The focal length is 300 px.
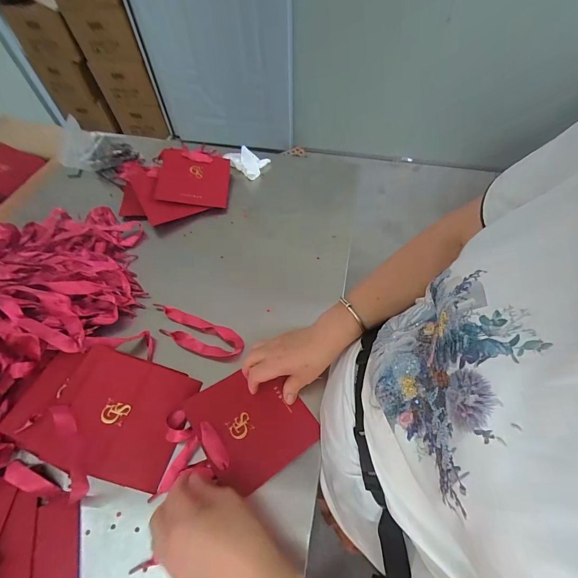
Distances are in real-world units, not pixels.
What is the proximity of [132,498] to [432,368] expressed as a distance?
1.263 feet

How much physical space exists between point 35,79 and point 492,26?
59.08 inches

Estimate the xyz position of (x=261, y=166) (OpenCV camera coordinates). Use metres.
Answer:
(-0.066, -0.294, 0.721)

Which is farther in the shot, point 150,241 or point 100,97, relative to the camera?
point 100,97

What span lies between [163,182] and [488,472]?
683 millimetres

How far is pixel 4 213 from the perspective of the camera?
24.84 inches

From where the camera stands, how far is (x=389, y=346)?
0.304 meters

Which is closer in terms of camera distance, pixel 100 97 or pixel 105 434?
pixel 105 434

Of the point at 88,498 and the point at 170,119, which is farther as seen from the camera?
the point at 170,119

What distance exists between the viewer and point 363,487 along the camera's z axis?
303 millimetres

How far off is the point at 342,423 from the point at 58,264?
482mm

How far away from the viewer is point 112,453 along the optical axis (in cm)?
37.0

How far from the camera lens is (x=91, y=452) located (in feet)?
1.201

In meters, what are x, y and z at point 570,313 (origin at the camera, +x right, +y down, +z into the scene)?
(0.151, 0.013, 0.160)

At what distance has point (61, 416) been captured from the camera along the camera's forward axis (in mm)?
371

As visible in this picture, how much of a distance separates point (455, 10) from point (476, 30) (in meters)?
0.055

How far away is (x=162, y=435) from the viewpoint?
0.392 meters

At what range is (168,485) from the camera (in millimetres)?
368

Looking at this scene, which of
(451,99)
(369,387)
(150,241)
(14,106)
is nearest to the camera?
(369,387)

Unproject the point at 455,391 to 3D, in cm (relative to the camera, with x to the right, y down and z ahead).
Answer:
(10.8, 6.6, 19.4)

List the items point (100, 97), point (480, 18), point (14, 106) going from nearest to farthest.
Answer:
1. point (480, 18)
2. point (14, 106)
3. point (100, 97)

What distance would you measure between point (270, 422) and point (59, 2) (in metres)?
2.366

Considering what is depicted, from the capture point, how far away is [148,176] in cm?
64.0
